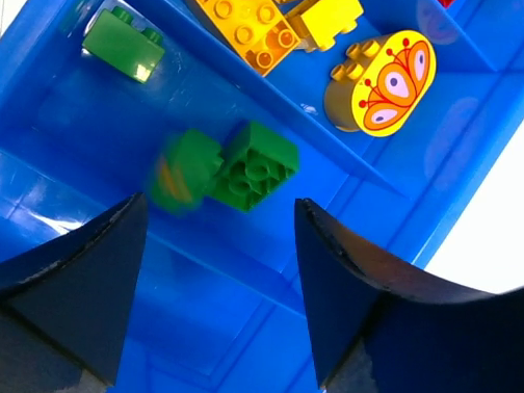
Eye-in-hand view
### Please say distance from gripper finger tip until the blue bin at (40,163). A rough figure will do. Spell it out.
Eight centimetres.

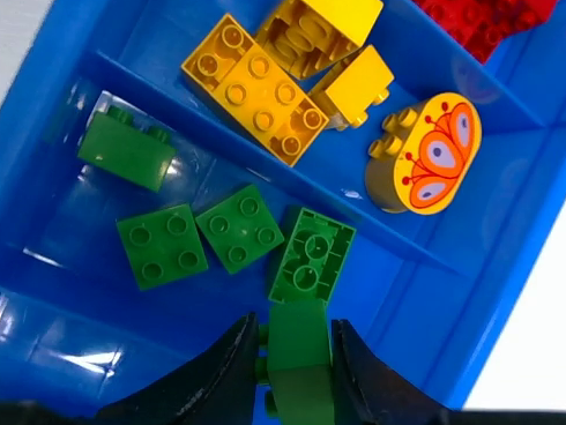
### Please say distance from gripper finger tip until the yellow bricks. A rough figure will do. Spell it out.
Eleven centimetres.

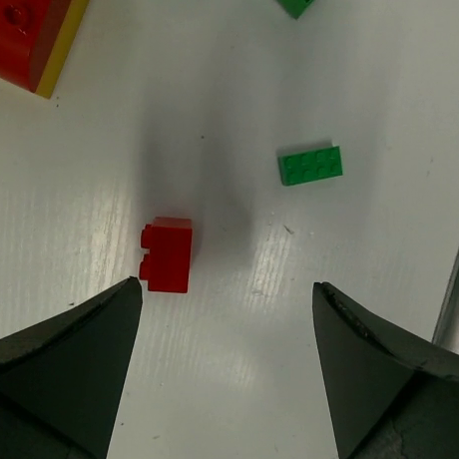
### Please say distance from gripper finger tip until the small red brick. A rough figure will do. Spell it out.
Five centimetres.

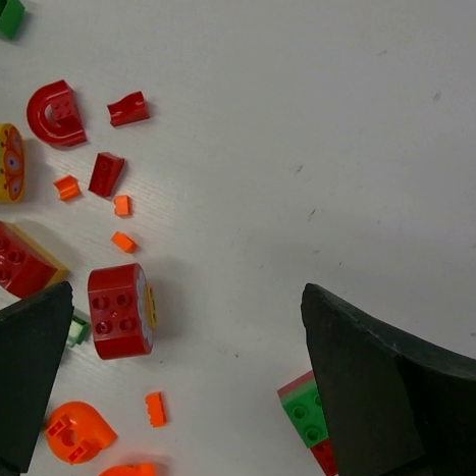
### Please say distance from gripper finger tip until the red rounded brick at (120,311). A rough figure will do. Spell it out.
Twelve centimetres.

